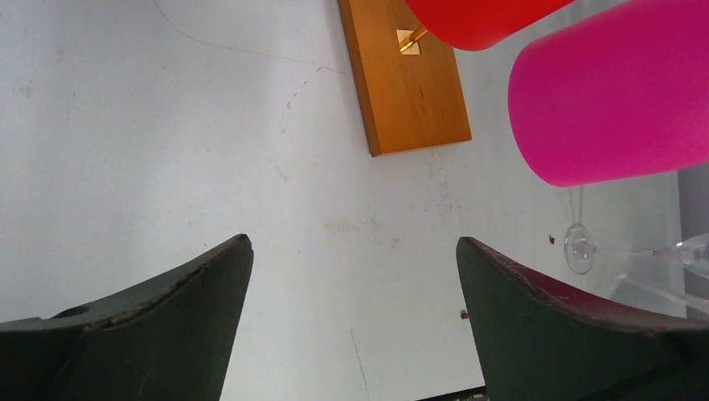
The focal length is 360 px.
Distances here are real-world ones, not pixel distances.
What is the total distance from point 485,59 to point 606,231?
327 millimetres

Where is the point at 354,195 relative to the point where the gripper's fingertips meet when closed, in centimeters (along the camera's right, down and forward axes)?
(0.0, -2.4, 18.4)

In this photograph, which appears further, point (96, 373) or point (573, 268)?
point (573, 268)

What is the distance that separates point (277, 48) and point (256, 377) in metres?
0.270

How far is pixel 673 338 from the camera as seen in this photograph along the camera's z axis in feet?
0.156

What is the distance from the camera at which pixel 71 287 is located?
228 millimetres

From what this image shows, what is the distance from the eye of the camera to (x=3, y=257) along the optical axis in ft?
0.702

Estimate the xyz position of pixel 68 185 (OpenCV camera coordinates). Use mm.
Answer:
(-188, -11, 232)

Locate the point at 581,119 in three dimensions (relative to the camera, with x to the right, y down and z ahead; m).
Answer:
(0.098, -0.036, 0.156)

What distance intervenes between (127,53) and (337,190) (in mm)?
188

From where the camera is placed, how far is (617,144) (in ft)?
0.497

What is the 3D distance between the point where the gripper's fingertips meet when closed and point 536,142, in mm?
105

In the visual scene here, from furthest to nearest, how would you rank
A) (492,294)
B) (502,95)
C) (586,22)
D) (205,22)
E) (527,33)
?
(527,33) > (502,95) > (205,22) > (586,22) > (492,294)

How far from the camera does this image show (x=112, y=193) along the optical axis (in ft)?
0.795

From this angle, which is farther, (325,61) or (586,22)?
(325,61)

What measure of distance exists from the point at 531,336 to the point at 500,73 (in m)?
0.431

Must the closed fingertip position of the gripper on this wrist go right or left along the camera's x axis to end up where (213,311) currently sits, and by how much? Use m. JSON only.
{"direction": "left", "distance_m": 0.042}

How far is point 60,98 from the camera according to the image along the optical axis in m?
0.233

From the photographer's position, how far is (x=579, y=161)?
0.168 metres

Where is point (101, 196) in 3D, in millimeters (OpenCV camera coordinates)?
(-172, -3, 240)

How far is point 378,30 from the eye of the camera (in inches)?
13.21

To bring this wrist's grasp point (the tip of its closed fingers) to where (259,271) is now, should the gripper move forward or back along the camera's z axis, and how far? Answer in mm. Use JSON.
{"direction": "forward", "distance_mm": 136}

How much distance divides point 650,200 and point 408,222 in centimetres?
51.9

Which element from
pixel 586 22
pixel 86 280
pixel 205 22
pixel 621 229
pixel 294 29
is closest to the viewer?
pixel 586 22

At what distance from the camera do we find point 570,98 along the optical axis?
15.7 centimetres

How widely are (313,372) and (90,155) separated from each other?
234 millimetres

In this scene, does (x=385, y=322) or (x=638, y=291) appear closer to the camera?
(x=385, y=322)
